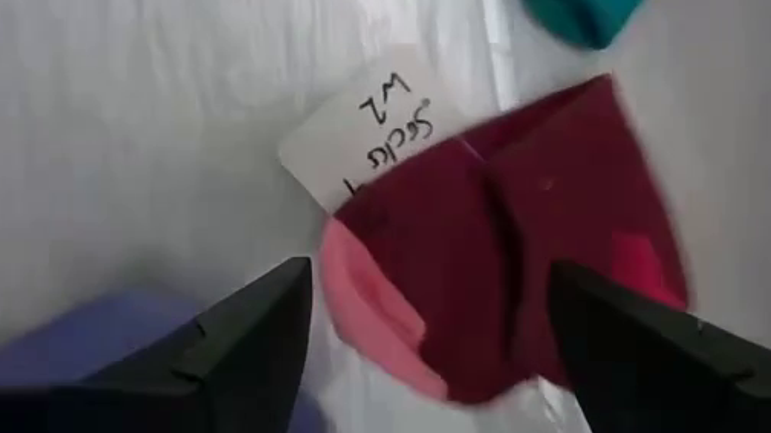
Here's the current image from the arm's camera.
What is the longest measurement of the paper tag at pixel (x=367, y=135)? 0.051 m
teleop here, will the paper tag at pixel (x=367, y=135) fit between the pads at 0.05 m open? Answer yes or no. Yes
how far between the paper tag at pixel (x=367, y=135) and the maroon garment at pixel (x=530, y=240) 0.056 m
